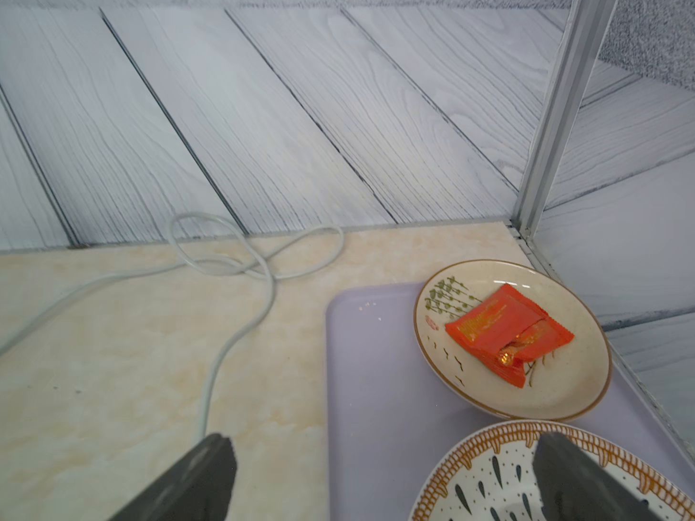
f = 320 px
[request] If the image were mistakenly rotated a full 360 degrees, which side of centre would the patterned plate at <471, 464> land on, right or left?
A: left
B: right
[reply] B
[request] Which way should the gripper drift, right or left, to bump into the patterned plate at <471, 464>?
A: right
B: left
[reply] A
